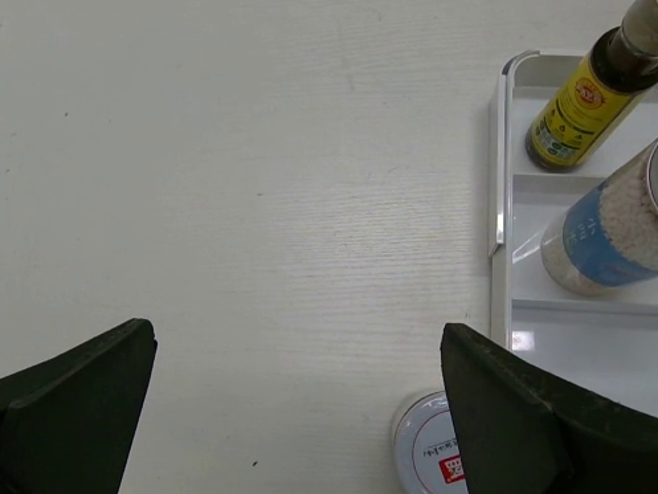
Q1. At what distance from the camera does the jar seen at (436,461) appear (cm)? Digits only.
A1. 24.4

Q2. Estimate the true distance between the jar seen at (436,461) and the surface at (235,60). Report lengths in cm. Digits only.
A2. 33.5

Q3. If you measured straight from the surface at (13,453) to the surface at (186,13) with a ruler, what would you get (cm)? Digits only.
A3. 43.2

Q4. If I'm looking through this camera, how far away is the surface at (13,453) (cm)? Digits only.
A4. 7.9

Q5. please estimate depth for the surface at (384,162)
Report lengths in cm. Digits only.
A5. 38.9

